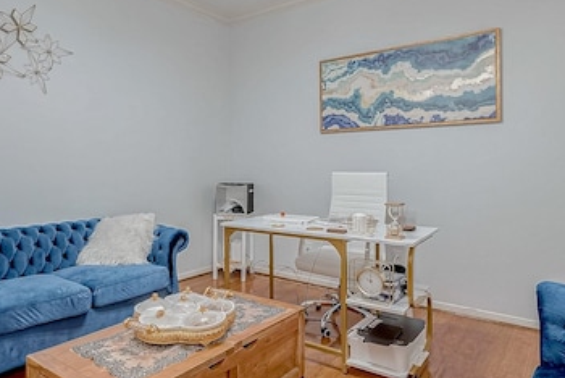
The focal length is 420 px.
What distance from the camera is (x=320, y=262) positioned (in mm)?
3046

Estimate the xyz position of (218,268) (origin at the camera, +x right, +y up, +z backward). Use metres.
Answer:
(-0.73, -0.87, -4.62)

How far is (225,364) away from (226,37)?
403cm

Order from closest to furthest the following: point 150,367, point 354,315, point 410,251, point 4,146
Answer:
point 150,367 < point 410,251 < point 4,146 < point 354,315

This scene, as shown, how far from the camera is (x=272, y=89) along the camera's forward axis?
4516 mm

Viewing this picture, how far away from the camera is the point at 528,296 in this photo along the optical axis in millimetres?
3308

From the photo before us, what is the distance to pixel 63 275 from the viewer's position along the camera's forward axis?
9.08 feet

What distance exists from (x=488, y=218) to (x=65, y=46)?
363 centimetres

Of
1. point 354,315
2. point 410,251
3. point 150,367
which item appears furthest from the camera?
point 354,315

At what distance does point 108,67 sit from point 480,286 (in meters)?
3.59

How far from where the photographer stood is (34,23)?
296 centimetres

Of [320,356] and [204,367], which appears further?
[320,356]

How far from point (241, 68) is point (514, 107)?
2774 mm

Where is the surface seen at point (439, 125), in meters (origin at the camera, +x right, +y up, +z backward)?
(1.28, 0.54, -3.56)

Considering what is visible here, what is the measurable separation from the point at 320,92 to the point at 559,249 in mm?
2314

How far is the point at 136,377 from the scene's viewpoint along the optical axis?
1417 millimetres

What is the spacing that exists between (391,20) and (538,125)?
146 cm

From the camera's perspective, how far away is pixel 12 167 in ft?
9.52

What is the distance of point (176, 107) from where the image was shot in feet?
13.8

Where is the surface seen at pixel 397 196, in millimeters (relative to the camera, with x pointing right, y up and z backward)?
(997, -52, -3814)

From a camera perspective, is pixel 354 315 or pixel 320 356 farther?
pixel 354 315

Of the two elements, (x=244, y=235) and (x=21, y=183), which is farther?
(x=244, y=235)

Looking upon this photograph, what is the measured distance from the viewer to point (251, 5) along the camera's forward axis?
4.38 meters
